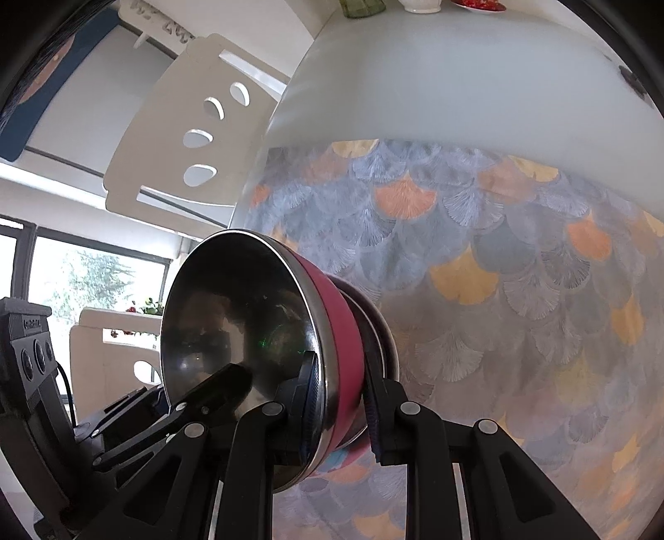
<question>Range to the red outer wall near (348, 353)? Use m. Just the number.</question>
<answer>0.095</answer>
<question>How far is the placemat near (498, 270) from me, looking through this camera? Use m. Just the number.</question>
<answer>0.186</answer>
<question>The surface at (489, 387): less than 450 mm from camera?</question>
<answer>yes</answer>
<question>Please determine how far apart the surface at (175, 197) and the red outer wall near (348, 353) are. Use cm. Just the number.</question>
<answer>36.5</answer>
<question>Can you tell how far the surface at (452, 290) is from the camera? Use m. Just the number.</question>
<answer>0.204</answer>
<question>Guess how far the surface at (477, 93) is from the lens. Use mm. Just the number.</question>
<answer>185</answer>
